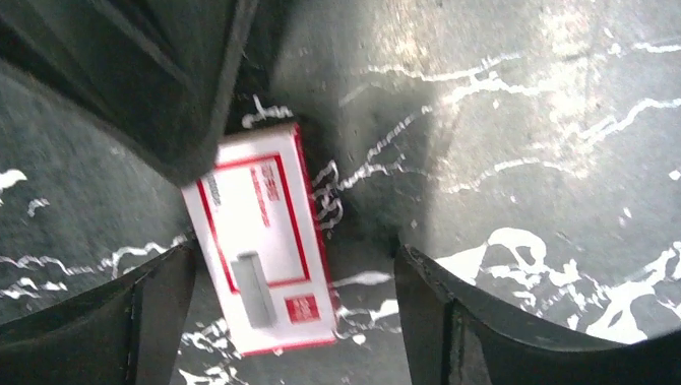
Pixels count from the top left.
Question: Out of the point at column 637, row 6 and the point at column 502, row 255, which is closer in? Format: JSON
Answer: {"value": "point at column 637, row 6"}

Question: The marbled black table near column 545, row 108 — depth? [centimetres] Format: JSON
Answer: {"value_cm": 14.0}

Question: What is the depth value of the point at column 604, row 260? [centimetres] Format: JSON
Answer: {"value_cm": 15.8}

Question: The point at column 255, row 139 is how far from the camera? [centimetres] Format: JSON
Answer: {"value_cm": 13.0}

